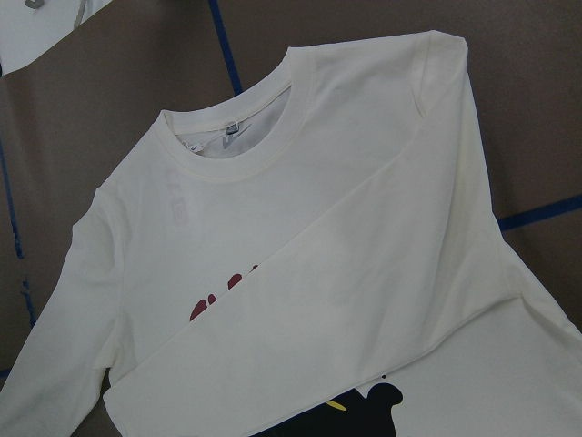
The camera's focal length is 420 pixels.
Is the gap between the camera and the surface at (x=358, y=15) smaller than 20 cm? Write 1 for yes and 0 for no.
0
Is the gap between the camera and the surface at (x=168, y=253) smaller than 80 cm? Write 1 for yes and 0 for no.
1
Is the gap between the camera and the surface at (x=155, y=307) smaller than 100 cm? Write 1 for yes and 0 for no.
1
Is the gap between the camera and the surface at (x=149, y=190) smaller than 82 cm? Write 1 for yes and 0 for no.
1
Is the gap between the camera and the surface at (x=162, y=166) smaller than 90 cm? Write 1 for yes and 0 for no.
1
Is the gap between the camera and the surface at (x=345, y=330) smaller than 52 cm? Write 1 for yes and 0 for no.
1
